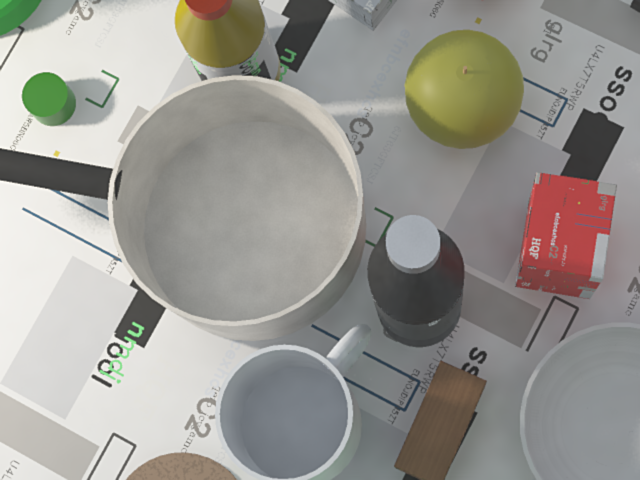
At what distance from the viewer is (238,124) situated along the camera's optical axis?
1038 millimetres

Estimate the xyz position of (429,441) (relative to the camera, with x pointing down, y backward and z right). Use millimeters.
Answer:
(135, -946, 73)

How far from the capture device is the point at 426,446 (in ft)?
3.101

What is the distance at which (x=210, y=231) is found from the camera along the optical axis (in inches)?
40.31

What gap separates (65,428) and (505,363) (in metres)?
0.316

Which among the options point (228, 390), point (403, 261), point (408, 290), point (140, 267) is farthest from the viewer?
point (140, 267)

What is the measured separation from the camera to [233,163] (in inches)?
40.65

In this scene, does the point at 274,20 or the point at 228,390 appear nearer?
the point at 228,390

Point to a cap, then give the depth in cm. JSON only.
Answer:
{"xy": [48, 99], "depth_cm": 103.2}

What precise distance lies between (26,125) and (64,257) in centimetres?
10.6

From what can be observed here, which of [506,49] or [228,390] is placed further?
[506,49]

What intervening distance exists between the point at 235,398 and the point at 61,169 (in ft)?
0.631

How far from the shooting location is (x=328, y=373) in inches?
38.83

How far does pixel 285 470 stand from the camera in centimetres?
98.5

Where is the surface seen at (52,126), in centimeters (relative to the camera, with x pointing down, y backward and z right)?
(-8.5, -105.4, -20.0)

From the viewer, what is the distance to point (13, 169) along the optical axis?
93.8 centimetres

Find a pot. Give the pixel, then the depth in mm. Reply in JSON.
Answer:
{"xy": [228, 205], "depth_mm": 1027}

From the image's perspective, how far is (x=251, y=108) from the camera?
1.008 metres

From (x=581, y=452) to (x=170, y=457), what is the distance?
28.6 cm
